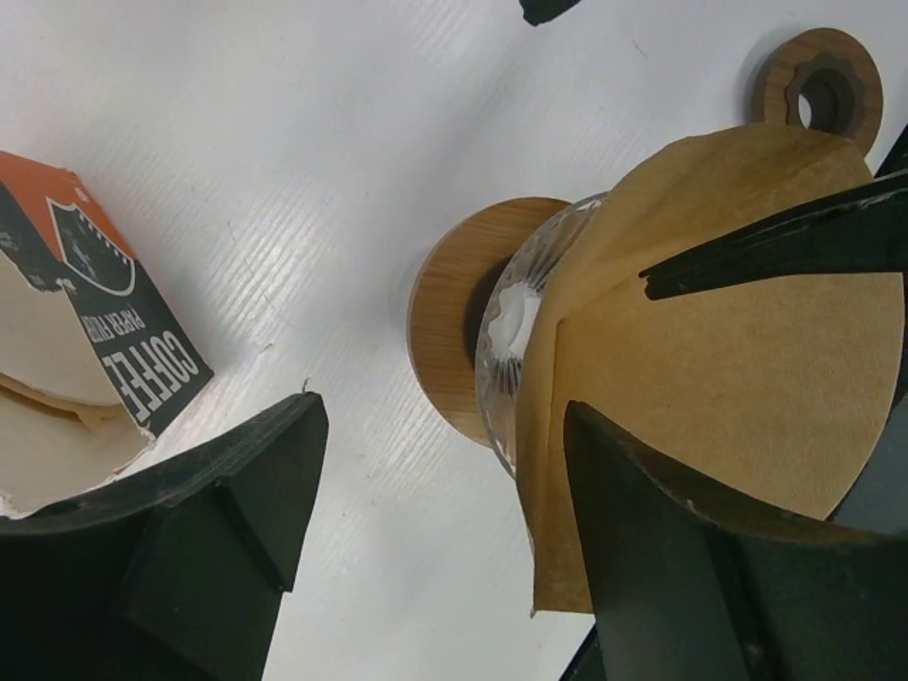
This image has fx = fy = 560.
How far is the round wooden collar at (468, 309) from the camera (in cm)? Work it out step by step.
Real size ≈ 8.1 cm
Edge pixels: (436, 408), (505, 202)
Apparent size = √((505 − 436)² + (408 − 202)²) = 217 px
Distance from the camera = focal length × real size ÷ apparent size = 560 × 8.1 ÷ 217 = 20.9 cm
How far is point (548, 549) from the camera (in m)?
0.124
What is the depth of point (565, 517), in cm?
12.8
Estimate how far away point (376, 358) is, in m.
0.346
